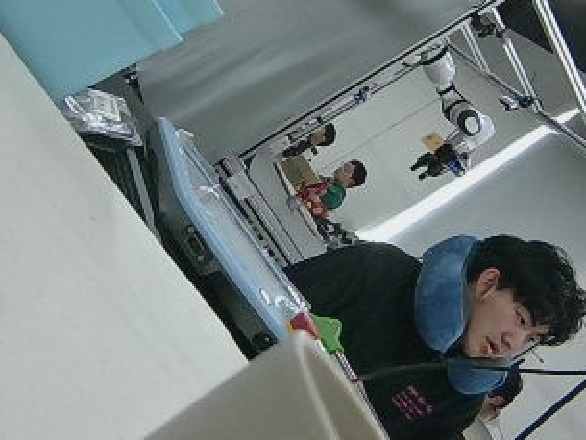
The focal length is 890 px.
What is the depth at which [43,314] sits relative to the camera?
35.9 cm

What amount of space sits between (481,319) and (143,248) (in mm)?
1326

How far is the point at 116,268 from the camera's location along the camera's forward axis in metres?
0.485

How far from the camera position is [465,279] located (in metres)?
1.794

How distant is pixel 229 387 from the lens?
0.161 m

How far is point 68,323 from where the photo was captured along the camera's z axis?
1.234 feet

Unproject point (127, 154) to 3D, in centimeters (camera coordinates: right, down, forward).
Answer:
(-14.7, -5.8, 79.3)

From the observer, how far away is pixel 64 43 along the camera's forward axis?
0.535 m

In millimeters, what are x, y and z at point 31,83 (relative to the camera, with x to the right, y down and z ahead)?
(-155, -81, 526)

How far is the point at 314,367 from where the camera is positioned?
163mm

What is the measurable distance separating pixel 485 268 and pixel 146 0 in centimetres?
138.3

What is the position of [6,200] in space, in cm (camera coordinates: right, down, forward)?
(-12.3, -0.9, 38.6)

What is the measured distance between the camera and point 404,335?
5.987 ft

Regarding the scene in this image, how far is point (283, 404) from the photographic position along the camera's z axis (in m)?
0.148
